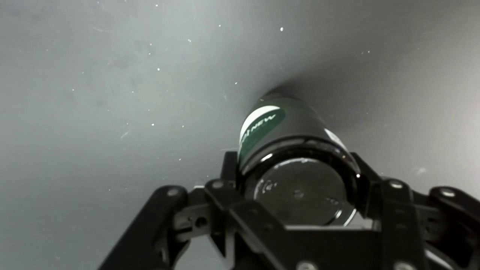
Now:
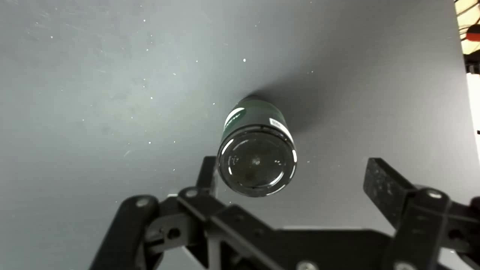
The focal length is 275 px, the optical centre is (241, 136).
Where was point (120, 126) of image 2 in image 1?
[119, 102]
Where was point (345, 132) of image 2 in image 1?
[396, 133]
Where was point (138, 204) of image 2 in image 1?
on the gripper
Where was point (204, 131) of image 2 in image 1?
[220, 117]
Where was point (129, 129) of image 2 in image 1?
[128, 105]
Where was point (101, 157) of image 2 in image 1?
[94, 136]
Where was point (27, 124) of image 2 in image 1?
[6, 89]
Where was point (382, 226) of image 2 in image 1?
hidden
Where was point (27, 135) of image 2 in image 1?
[7, 103]
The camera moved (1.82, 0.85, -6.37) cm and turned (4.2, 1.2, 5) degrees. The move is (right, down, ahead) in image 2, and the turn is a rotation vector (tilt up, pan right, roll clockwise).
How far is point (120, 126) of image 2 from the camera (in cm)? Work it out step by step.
Same point in image 1: (119, 102)
Lens distortion: small
With the camera's turn undone = (119, 102) rotated by (-4.2, -1.2, -5) degrees = (111, 133)
Disparity in x = 111 - 120 = -9 px, too small to triangulate
Depth by eye ≈ 33.6 cm
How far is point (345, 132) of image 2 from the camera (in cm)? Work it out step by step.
Same point in image 1: (396, 133)
Lens distortion: small
With the camera's turn undone = (396, 133) rotated by (-4.2, -1.2, -5) degrees = (389, 140)
Disparity in x = 389 - 345 = 44 px
Pixels from centre = 389 - 241 = 148 px
Depth = (focal length · move right - pixels from centre · move ahead) / disparity = (275 · 1.82 - 148 · (-6.37)) / 44 = (500.5 - (-942.76)) / 44 = 1443.26 / 44 = 32.8 cm
